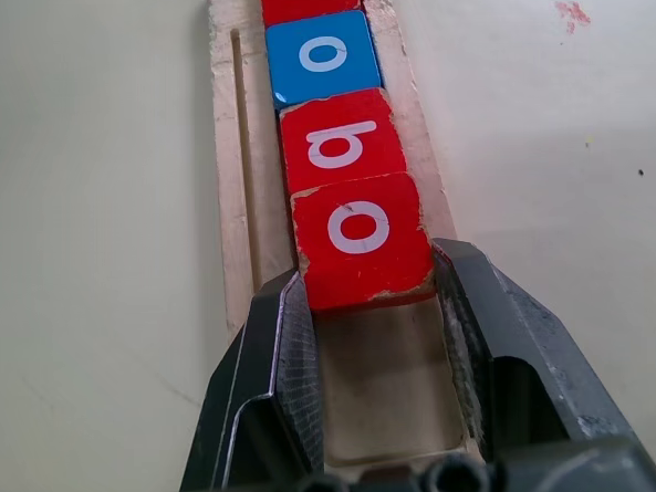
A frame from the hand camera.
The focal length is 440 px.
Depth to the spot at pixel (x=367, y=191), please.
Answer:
Depth: 10.2 cm.
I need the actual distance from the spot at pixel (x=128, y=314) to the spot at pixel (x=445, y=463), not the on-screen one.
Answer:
approx 8.9 cm
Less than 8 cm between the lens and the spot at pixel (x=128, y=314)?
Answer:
no
